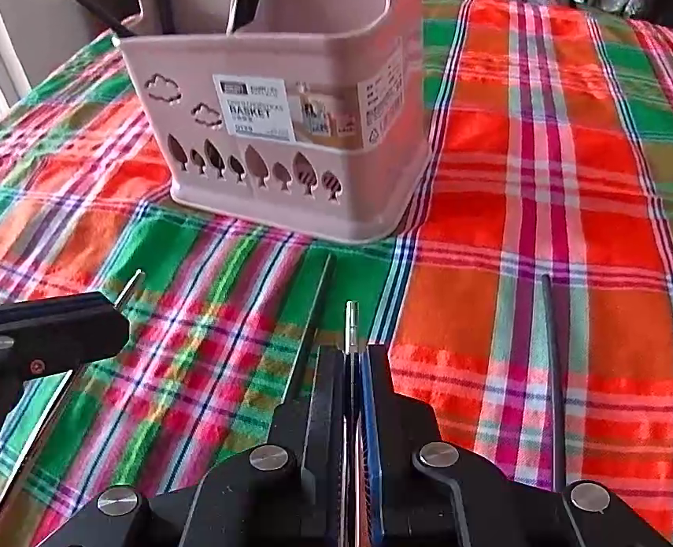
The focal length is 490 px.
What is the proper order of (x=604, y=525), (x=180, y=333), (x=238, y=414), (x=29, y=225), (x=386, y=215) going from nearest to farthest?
(x=604, y=525) → (x=238, y=414) → (x=180, y=333) → (x=386, y=215) → (x=29, y=225)

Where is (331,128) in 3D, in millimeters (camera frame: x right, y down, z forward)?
(-2, -61, 200)

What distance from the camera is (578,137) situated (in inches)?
10.91

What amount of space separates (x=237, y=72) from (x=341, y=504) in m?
0.18

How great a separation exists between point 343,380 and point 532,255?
14.7cm

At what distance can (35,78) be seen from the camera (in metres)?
1.15

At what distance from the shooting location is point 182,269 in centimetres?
24.7

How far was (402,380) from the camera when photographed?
191 millimetres

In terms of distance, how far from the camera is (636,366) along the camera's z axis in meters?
0.17

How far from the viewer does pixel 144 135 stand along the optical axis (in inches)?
13.31

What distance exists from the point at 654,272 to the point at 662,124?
6.08 inches

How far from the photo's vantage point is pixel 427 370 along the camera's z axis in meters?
0.19

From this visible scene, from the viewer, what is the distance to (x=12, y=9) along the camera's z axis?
979 mm

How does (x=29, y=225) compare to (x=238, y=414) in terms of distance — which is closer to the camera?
(x=238, y=414)

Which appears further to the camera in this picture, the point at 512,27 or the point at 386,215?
the point at 512,27

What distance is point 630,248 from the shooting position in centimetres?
21.2

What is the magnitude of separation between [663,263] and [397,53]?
6.52 inches

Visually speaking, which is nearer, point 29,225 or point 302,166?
point 302,166

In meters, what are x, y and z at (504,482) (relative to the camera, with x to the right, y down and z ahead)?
(0.028, 0.035, 0.072)

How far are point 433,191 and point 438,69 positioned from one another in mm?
153

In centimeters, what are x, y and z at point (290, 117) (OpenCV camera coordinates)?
(-2.0, -6.8, 20.4)

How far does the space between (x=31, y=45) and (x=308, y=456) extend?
1.51 m

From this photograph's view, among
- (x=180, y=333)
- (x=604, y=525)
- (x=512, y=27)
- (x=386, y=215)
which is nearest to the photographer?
(x=604, y=525)
